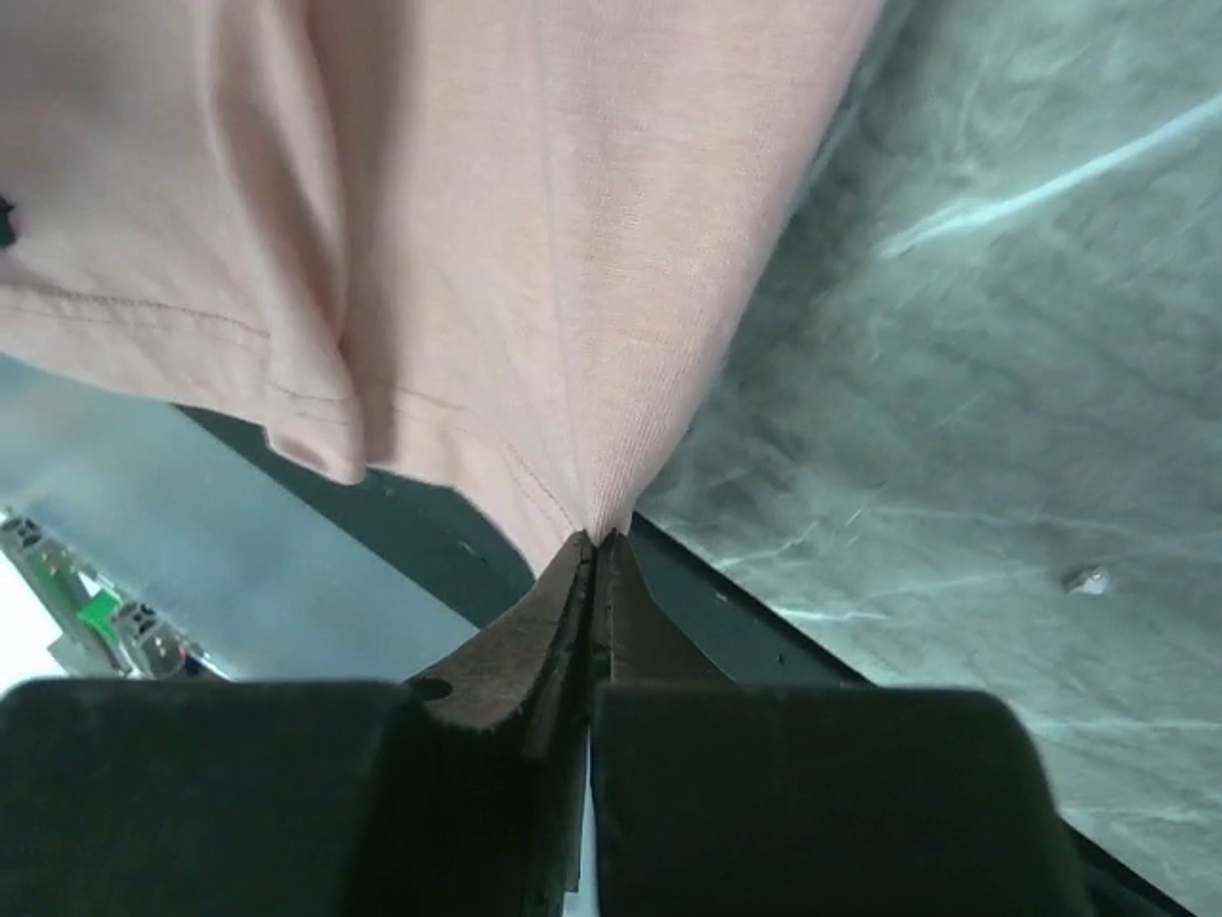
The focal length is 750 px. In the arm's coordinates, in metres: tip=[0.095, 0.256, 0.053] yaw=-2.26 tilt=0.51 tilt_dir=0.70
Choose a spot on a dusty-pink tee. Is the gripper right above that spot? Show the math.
Dusty-pink tee: at (554, 211)
Going straight down, the gripper lands at: (627, 510)
Error right in the image ≈ -0.026 m
Error up in the image ≈ 0.051 m
Image right, in the arm's axes = (cos(yaw), sin(yaw)) = (cos(-2.26), sin(-2.26)) = (-0.636, -0.772)
Image up, in the arm's axes = (-sin(yaw), cos(yaw)) = (0.772, -0.636)
Move = error right · image right + error up · image up = -0.026 · (-0.636, -0.772) + 0.051 · (0.772, -0.636) = (0.056, -0.012) m
Target = tip + move = (0.095, 0.256) + (0.056, -0.012) = (0.151, 0.244) m
Length of the move = √(0.056² + (-0.012)²) = 0.057 m
Lined up (within 0.02 m)? 0.057 ≥ 0.02, so no
